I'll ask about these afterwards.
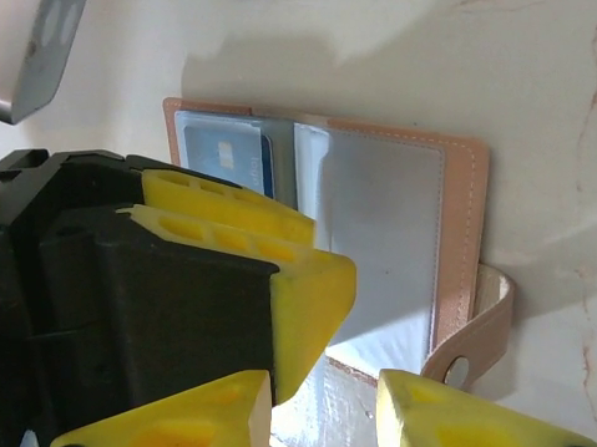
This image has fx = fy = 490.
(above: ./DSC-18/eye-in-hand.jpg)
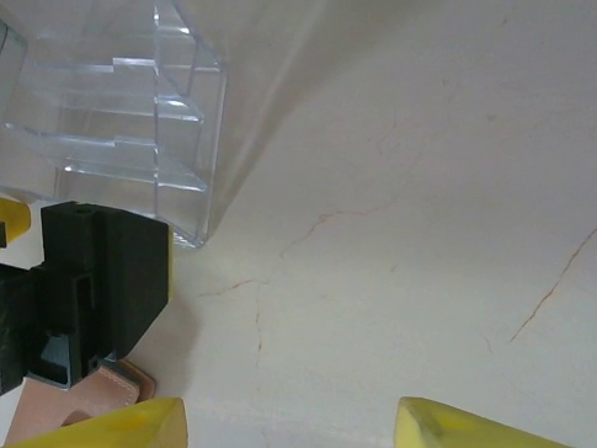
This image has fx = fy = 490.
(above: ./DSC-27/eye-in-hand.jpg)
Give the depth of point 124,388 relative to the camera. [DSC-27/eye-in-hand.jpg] 266 millimetres
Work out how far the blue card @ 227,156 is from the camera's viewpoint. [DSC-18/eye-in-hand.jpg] 199 millimetres
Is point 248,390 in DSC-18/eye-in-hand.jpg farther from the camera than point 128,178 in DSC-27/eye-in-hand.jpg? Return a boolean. false
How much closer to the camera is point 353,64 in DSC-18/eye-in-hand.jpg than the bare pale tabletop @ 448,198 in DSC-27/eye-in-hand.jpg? 60 millimetres
